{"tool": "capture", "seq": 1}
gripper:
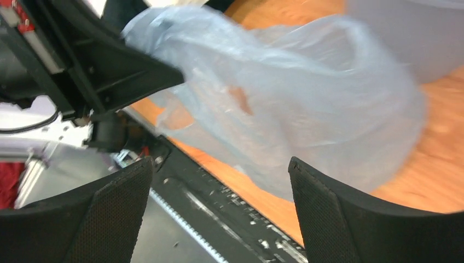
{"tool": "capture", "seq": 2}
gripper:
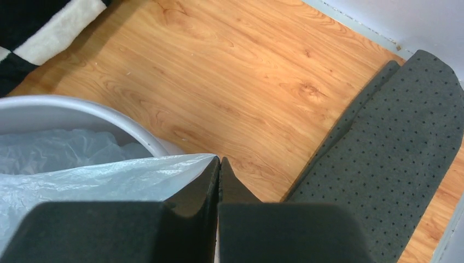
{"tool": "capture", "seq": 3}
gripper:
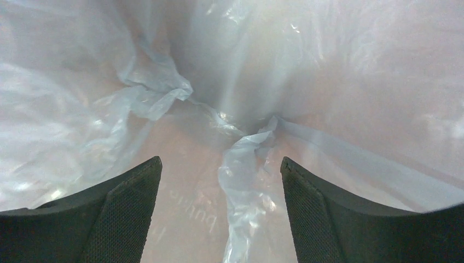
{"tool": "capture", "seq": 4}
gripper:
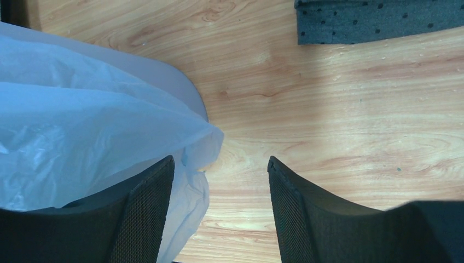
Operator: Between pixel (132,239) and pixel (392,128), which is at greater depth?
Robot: Of the pair pixel (132,239) and pixel (392,128), the one farther out is pixel (392,128).
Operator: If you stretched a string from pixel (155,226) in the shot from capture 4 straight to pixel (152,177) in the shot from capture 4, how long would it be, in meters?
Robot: The vector from pixel (155,226) in the shot from capture 4 to pixel (152,177) in the shot from capture 4 has a length of 0.024m.
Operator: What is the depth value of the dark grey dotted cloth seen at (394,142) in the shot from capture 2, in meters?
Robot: The dark grey dotted cloth seen at (394,142) in the shot from capture 2 is at a depth of 0.416m.
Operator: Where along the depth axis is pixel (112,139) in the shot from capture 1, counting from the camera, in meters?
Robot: Pixel (112,139) in the shot from capture 1 lies at roughly 0.464m from the camera.
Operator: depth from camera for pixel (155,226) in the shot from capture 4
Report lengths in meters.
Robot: Pixel (155,226) in the shot from capture 4 is at a depth of 0.110m.
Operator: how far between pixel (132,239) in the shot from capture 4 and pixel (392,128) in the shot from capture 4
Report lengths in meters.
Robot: Measured point to point, pixel (132,239) in the shot from capture 4 and pixel (392,128) in the shot from capture 4 are 0.260m apart.
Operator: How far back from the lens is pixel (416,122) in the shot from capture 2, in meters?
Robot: The range from the camera to pixel (416,122) in the shot from capture 2 is 0.422m.
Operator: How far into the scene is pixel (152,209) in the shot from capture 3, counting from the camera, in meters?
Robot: Pixel (152,209) in the shot from capture 3 lies at roughly 0.130m from the camera.
